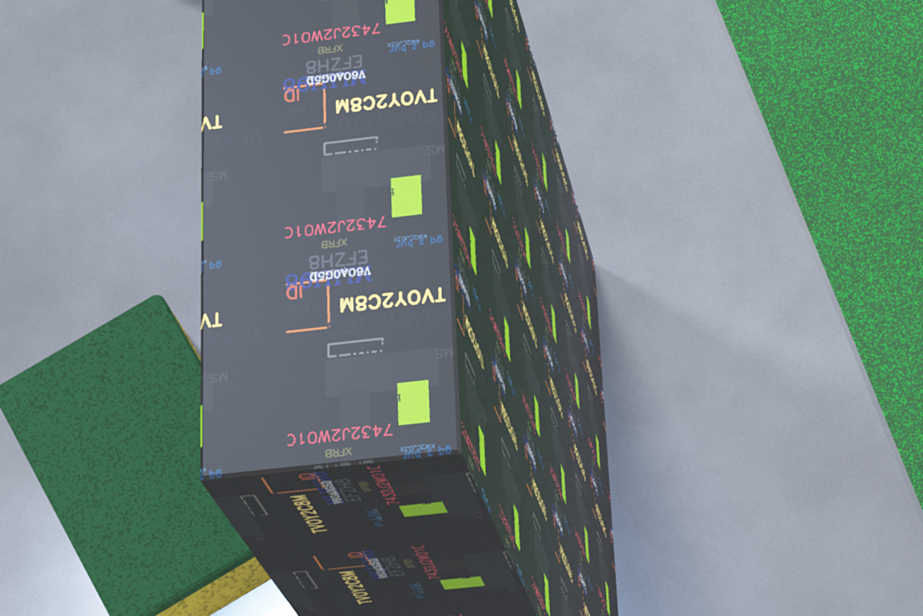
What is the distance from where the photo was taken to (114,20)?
101.6cm

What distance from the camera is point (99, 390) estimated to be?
3.006 ft

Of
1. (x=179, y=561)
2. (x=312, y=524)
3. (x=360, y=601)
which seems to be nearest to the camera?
(x=312, y=524)

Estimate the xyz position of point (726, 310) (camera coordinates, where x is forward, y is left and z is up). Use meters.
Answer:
(0.921, -0.091, -0.001)

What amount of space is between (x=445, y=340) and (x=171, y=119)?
0.430 meters

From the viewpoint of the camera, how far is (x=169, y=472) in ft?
2.948

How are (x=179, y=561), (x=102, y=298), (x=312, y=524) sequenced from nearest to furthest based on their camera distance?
(x=312, y=524)
(x=179, y=561)
(x=102, y=298)

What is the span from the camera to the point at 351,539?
0.616m

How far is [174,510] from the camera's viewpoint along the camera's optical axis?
892 millimetres

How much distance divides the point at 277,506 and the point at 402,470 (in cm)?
3.4

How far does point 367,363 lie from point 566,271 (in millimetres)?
259

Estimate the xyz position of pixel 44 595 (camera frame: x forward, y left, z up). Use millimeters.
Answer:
(920, 144, -99)

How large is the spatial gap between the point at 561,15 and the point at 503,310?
0.331 m

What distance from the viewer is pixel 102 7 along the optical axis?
40.13 inches

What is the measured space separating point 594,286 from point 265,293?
0.342 meters

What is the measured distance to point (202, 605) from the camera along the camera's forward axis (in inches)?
35.23

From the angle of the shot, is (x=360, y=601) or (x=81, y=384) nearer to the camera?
(x=360, y=601)

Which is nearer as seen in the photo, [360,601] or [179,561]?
[360,601]

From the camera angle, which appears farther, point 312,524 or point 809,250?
point 809,250

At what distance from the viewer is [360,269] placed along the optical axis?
594mm

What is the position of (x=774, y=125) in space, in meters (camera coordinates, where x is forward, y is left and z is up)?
(1.830, -0.214, 0.125)

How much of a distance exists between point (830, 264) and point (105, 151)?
87.3 centimetres

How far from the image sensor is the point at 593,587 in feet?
2.658
